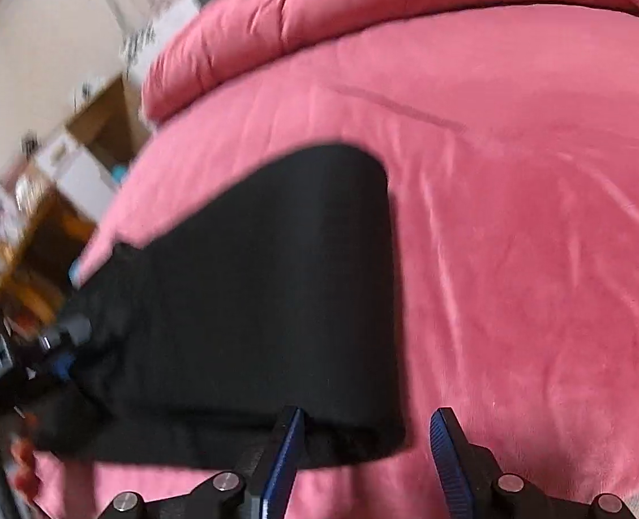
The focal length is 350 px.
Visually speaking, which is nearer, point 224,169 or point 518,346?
point 518,346

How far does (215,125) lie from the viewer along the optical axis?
1.582 feet

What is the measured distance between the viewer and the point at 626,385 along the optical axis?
0.307ft

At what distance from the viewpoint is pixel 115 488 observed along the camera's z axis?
0.18m

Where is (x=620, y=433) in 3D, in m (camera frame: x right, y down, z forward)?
(0.117, 0.063, 0.084)

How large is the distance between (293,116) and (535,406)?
35.1 centimetres

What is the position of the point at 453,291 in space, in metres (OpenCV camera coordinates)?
(0.066, 0.015, 0.164)

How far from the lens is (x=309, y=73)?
45.1 cm

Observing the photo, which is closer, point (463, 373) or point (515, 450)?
point (515, 450)

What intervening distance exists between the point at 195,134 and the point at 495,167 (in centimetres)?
45.9

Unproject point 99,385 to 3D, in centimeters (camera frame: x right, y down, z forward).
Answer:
(-17.7, 8.8, 22.2)

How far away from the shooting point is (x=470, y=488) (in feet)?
0.20

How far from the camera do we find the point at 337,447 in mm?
133

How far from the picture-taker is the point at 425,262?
0.595ft

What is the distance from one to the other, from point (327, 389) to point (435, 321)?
62 millimetres

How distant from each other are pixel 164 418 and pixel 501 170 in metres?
0.26

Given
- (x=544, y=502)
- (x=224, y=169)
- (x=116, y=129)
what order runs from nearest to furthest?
(x=544, y=502), (x=224, y=169), (x=116, y=129)

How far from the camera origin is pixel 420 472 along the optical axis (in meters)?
0.12

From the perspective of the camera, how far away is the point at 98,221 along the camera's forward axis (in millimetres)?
1444

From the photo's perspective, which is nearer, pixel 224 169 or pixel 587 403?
pixel 587 403

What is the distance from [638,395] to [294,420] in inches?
5.43

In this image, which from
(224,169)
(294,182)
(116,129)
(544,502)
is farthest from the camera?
(116,129)
